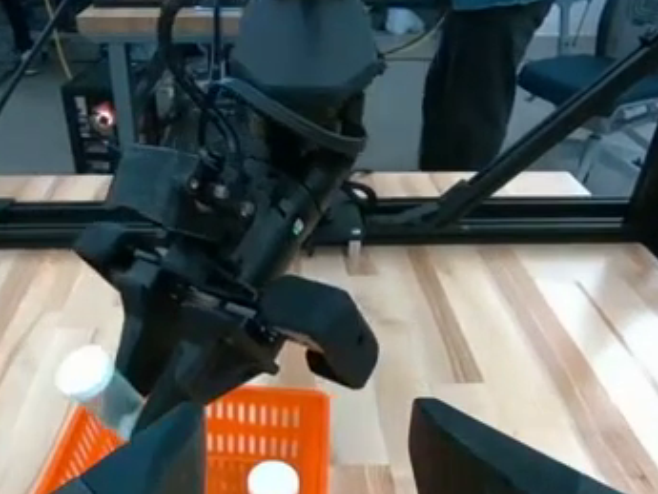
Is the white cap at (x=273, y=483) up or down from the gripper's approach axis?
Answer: down
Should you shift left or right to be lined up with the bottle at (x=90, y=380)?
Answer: left
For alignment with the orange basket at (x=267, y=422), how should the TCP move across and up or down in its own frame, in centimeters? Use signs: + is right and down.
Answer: (-0.5, 14.2)
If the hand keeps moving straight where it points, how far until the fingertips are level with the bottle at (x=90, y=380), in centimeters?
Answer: 15.3
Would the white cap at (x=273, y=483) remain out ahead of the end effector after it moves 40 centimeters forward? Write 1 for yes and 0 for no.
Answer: 0
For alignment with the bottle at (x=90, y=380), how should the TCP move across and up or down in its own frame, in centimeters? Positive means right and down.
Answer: (-8.5, 6.4)
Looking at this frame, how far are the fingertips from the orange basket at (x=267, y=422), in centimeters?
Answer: 29.0
